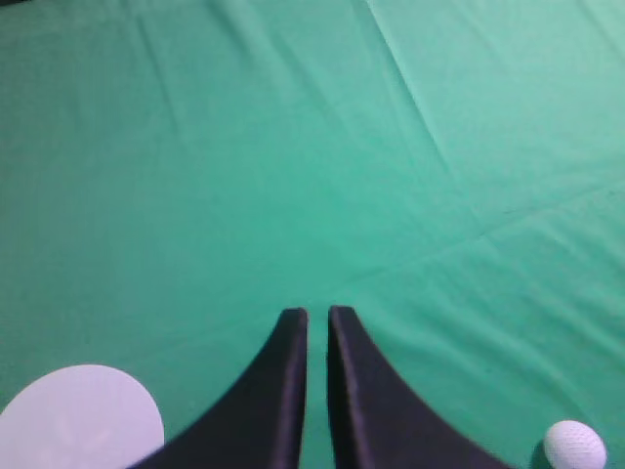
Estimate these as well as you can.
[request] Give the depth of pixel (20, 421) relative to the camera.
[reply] ~0.340 m
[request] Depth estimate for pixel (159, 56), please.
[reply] ~0.458 m
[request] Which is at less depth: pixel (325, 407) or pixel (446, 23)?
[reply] Pixel (325, 407)
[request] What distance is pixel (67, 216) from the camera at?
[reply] ~0.402 m
